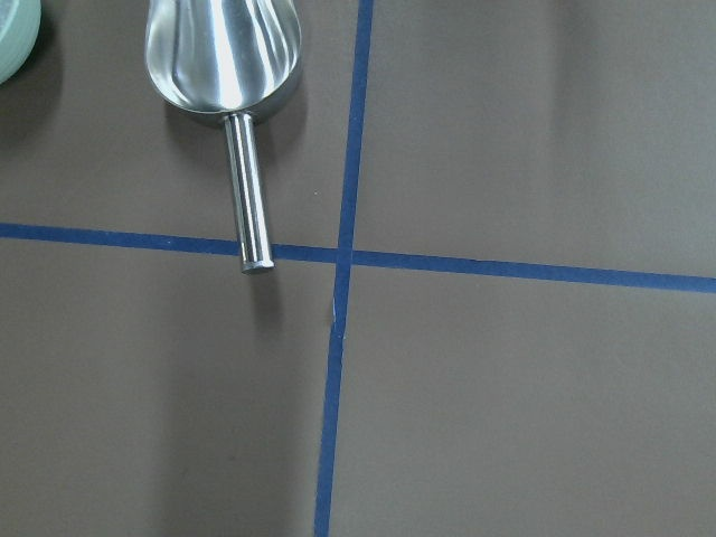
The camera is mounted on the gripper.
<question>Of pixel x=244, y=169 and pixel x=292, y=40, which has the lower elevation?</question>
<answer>pixel x=292, y=40</answer>
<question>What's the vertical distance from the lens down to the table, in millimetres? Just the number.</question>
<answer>346</answer>
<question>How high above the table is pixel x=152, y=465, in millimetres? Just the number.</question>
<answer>0</answer>
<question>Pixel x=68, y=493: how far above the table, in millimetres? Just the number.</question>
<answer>0</answer>
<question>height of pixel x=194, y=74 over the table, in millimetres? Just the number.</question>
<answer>27</answer>
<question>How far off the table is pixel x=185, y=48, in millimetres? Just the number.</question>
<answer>28</answer>
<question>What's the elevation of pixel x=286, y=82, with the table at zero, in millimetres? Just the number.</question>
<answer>40</answer>
